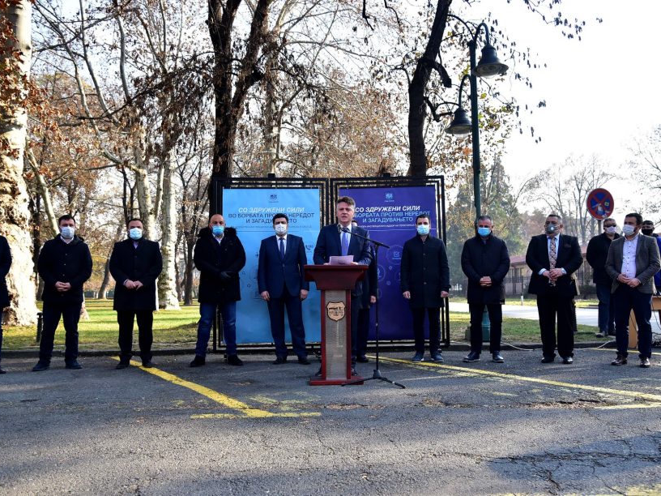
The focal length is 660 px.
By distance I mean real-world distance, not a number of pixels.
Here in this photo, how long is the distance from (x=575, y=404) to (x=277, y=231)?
5.27 meters

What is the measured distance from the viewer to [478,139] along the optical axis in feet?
44.4

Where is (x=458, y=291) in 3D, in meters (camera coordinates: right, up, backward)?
(15.40, -5.20, -79.26)

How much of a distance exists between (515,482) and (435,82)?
15.2 meters

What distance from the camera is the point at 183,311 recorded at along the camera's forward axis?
29.4 meters

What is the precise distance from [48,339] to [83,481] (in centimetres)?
599

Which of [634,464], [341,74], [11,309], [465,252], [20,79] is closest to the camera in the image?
[634,464]

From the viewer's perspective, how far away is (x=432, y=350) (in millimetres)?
10053

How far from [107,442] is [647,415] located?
14.8ft

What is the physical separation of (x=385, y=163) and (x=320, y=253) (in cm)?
1117

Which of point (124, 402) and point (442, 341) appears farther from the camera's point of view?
point (442, 341)

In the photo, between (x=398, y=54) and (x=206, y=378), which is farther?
(x=398, y=54)

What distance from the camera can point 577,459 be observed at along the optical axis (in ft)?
14.6

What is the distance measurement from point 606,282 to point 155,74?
1019cm

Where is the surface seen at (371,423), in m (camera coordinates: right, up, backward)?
(0.34, -1.46, -5.51)

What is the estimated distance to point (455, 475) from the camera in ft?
13.5

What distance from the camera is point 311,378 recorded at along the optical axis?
27.0ft

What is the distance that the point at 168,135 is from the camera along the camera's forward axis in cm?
1367

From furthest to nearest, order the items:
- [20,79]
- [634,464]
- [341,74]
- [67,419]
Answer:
1. [341,74]
2. [20,79]
3. [67,419]
4. [634,464]

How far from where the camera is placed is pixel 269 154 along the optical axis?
22826mm

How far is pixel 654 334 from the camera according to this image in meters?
12.5

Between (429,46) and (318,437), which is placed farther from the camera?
(429,46)

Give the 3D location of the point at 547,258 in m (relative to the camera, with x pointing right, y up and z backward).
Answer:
(3.27, -0.16, -10.00)
